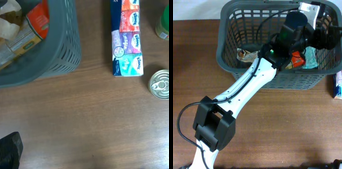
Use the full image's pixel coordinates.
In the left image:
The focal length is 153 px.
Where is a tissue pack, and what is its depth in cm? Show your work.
Pixel: (127, 38)
Endpoints: (111, 38), (140, 37)
Apparent size = √((140 - 111)² + (38 - 37)²) = 29 px
Actual size ≈ 6.8 cm
Depth = focal length · actual size / apparent size = 153 · 6.8 / 29 = 35.9 cm
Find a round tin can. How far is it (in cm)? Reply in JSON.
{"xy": [164, 84], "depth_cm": 38.5}
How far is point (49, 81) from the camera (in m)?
0.46
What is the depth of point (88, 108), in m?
0.44
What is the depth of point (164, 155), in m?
0.41
